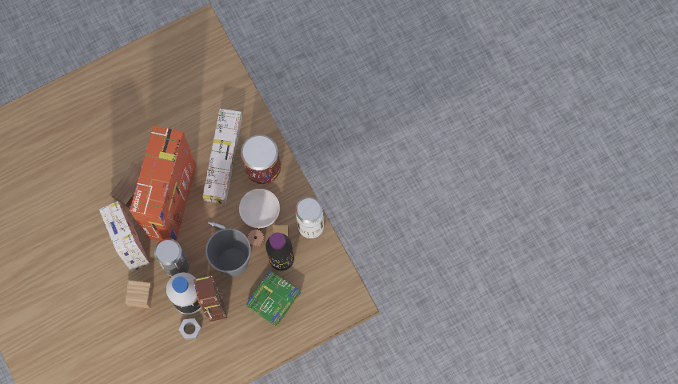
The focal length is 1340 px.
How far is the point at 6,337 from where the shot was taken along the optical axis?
8.813 ft

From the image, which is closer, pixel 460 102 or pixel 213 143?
pixel 213 143

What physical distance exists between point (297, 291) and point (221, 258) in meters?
0.17

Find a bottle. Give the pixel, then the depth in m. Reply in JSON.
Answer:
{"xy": [280, 251], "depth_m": 2.591}

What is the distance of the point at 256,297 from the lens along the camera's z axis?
105.24 inches

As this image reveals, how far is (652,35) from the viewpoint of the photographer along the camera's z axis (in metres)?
3.50

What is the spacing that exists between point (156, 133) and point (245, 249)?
303mm

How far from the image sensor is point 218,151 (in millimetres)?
2749

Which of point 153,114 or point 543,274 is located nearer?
point 153,114

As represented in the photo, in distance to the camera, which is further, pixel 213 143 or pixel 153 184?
pixel 213 143

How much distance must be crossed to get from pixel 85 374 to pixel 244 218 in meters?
0.44

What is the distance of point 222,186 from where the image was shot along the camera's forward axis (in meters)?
2.73

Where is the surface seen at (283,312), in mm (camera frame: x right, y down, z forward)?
(-111, 239, 2664)

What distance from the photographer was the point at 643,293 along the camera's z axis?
10.869 ft

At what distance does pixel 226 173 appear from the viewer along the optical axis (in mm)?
2737

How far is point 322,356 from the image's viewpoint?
10.763 feet

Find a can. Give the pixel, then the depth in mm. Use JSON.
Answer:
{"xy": [171, 257], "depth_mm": 2589}

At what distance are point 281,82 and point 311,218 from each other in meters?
0.94

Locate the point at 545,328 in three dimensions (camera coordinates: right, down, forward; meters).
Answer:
(0.508, 0.335, 3.292)
